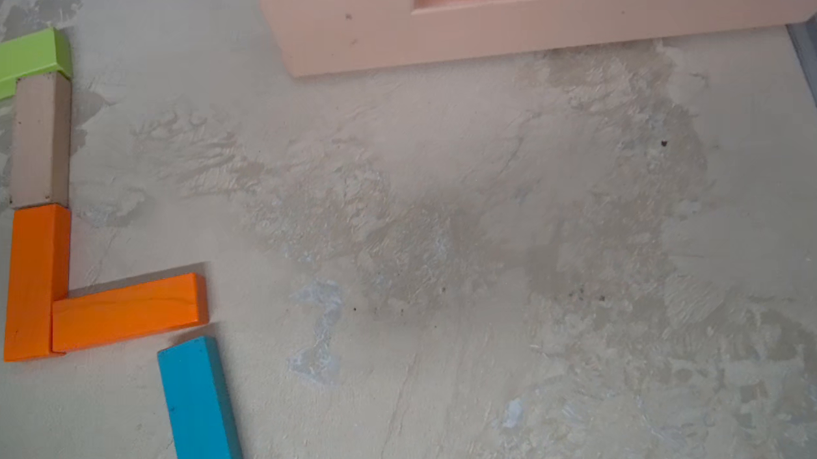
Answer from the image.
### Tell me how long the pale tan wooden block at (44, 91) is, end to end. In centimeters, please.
About 9.0 centimeters, I think.

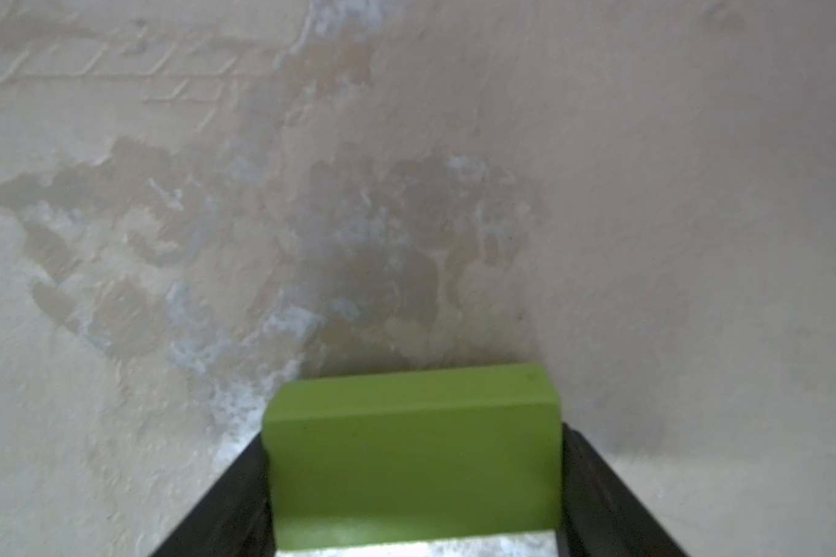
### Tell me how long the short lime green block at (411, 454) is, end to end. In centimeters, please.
About 6.0 centimeters, I think.

